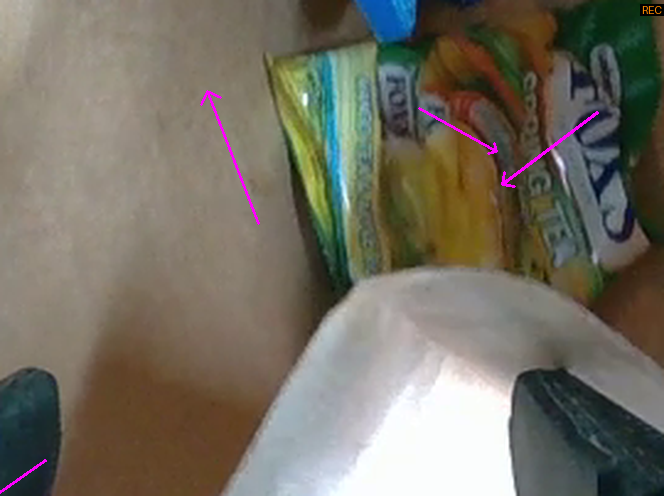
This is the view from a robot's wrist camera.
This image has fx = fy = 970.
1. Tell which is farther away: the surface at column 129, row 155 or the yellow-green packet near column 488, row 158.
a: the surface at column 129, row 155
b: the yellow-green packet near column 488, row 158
b
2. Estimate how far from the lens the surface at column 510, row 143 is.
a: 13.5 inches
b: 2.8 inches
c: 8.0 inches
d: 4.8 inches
a
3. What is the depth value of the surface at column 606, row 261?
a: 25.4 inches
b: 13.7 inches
b
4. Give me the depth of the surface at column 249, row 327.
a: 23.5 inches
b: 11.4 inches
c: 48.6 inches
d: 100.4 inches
b
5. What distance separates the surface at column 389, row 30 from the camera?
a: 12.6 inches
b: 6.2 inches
a
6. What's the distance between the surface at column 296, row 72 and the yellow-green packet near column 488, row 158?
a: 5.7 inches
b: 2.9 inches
b
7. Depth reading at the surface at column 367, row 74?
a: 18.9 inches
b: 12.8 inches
b
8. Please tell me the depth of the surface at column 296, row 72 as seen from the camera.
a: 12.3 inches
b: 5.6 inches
a
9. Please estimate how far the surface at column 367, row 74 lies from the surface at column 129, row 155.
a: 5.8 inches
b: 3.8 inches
b
